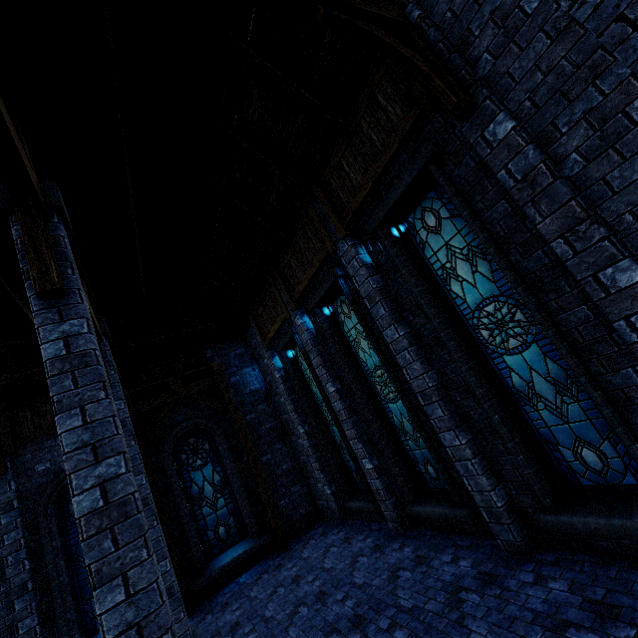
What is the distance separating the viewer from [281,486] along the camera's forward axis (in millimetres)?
10797

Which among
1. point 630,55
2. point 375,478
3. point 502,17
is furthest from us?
point 375,478

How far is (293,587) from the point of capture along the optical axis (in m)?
7.09

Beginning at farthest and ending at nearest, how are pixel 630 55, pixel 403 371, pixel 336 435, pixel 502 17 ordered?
pixel 336 435, pixel 403 371, pixel 502 17, pixel 630 55

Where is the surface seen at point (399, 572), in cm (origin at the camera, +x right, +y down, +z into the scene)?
(144, 454, 571)

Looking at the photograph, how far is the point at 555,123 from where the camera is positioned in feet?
10.3

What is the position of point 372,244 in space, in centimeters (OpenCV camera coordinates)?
(99, -138, 591)

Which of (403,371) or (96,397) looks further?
(403,371)

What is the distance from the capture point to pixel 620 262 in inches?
116

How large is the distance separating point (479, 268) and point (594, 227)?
62.4 inches

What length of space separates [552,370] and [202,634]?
8889 millimetres

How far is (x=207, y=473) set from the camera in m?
10.5

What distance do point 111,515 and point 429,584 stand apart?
4.80 m

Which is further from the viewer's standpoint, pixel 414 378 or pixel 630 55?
pixel 414 378

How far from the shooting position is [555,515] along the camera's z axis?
4.19 m

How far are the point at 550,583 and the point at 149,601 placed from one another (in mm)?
4595

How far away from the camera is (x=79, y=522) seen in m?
2.96

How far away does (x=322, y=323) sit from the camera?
785 centimetres

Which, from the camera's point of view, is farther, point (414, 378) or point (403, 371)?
point (403, 371)

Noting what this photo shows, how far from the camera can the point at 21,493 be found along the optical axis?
27.4ft

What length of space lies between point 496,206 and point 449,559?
5.63 m

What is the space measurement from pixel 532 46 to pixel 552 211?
5.27 feet

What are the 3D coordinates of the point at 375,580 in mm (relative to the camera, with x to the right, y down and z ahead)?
(1030, 4784, 5832)
